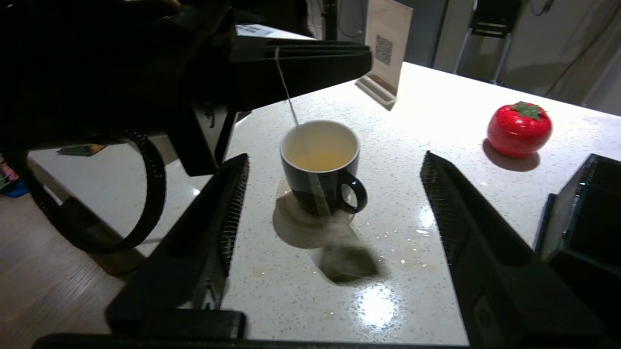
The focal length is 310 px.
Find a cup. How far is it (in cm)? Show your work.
Location: (320, 144)
Edge pixels: (316, 120), (329, 210)
Apparent size = √((329 − 316)² + (210 − 120)²) = 91 px
True size ≈ 11.0 cm
Distance from the camera = focal length × true size / apparent size = 310 × 11.0 / 91 = 37.5 cm
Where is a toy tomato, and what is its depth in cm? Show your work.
Location: (520, 124)
Edge pixels: (513, 157), (525, 102)
Apparent size = √((525 − 513)² + (157 − 102)²) = 56 px
True size ≈ 7.8 cm
Distance from the camera = focal length × true size / apparent size = 310 × 7.8 / 56 = 43.2 cm
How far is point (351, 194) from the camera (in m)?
0.412
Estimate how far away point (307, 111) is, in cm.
56.6
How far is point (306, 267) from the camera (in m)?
0.360
